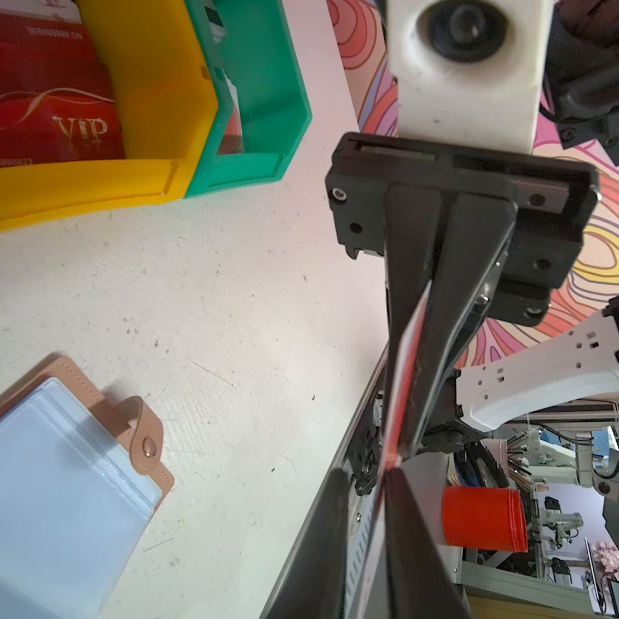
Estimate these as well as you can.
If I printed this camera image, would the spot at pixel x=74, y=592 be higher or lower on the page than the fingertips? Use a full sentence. In the camera image, the spot at pixel x=74, y=592 appears lower than the fingertips.
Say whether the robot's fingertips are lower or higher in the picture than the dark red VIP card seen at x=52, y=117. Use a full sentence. The robot's fingertips are lower in the picture.
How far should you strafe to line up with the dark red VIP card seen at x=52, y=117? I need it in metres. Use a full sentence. Taken left-right from the claw, the dark red VIP card seen at x=52, y=117 is located 0.160 metres to the left.
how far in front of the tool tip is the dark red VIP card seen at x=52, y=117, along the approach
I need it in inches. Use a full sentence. The gripper's remaining advance to be level with the dark red VIP card seen at x=52, y=117 is 5.9 inches.
